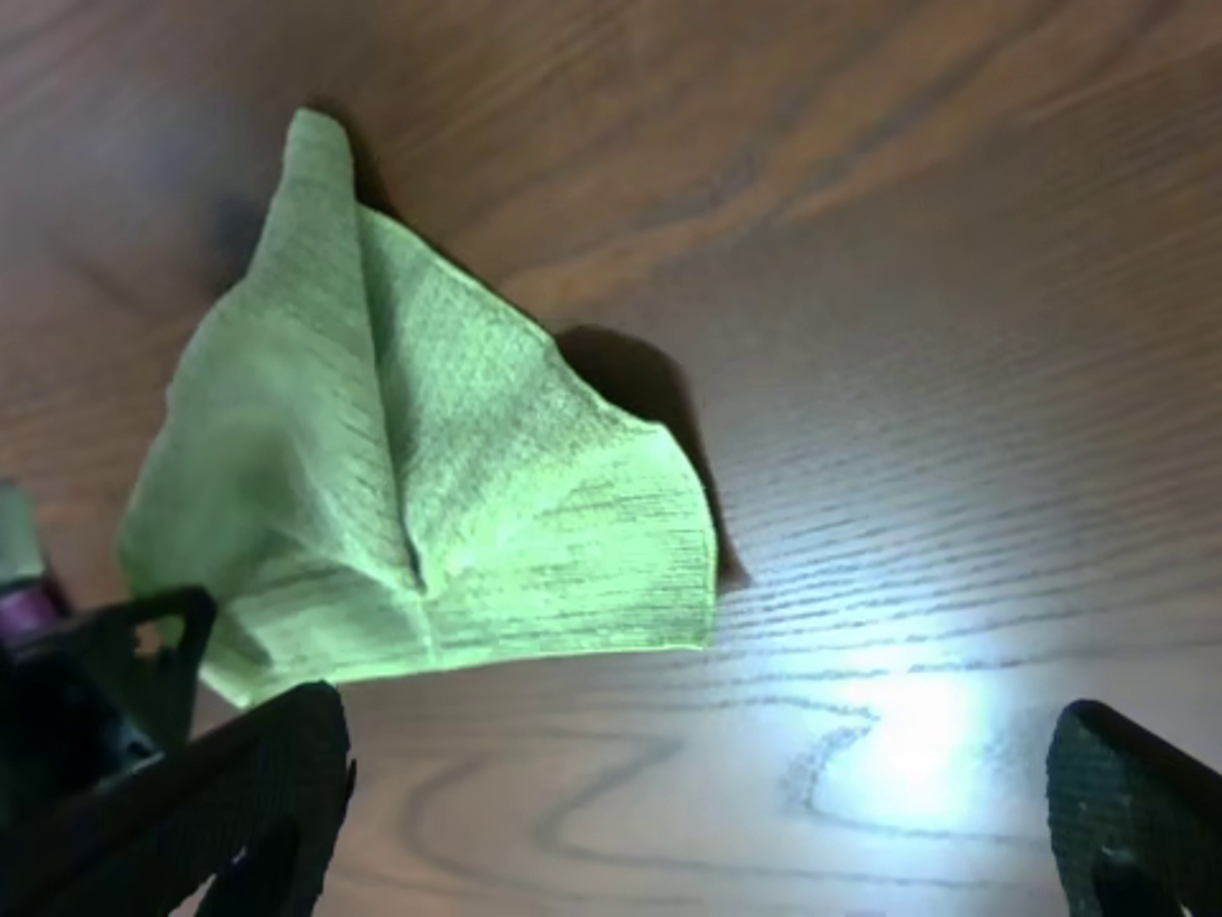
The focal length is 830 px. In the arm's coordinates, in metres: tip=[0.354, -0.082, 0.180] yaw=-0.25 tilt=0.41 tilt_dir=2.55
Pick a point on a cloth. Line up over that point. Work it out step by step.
Cloth: pixel (428, 518)
Where the gripper would land: (927, 404)
Error right in the image ≈ -0.198 m
Error up in the image ≈ -0.066 m
Image right, in the arm's axes = (cos(yaw), sin(yaw)) = (cos(-0.25), sin(-0.25)) = (0.969, -0.247)
Image up, in the arm's axes = (-sin(yaw), cos(yaw)) = (0.247, 0.969)
Move = error right × image right + error up × image up = -0.198 × (0.969, -0.247) + (-0.066) × (0.247, 0.969) = (-0.208, -0.015) m
Target = tip + move = (0.354, -0.082) + (-0.208, -0.015) = (0.146, -0.097) m
Distance to move = √((-0.208)² + (-0.015)²) = 0.209 m
Lined up before the move (within 0.02 m)? 0.209 ≥ 0.02, so no
